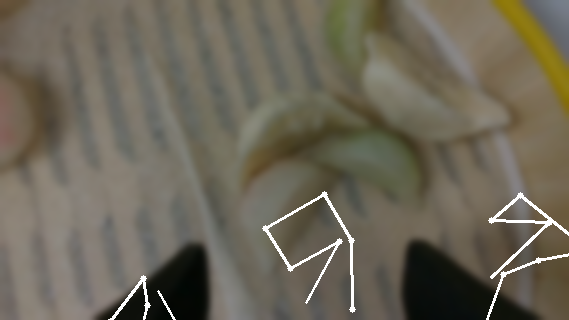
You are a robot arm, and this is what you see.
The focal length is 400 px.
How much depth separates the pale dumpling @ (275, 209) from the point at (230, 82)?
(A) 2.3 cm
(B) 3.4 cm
A
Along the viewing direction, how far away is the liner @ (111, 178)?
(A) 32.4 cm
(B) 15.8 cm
B
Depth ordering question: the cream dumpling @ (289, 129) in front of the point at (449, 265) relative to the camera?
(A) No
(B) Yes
A
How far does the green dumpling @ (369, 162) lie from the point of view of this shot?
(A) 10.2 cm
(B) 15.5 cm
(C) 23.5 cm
B
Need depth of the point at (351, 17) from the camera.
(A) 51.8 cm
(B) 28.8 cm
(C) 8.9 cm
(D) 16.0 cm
D
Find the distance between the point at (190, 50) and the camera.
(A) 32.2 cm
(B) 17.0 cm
B
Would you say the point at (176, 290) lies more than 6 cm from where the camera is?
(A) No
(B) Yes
B
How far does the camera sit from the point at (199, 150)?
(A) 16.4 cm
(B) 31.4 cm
A
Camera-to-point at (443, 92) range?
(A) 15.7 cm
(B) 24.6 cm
A
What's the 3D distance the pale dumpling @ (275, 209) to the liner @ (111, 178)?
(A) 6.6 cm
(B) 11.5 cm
A
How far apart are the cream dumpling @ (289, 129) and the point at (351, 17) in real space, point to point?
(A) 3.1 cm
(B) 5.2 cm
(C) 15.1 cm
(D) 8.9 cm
B
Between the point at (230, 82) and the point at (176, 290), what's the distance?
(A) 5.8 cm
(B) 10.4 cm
B
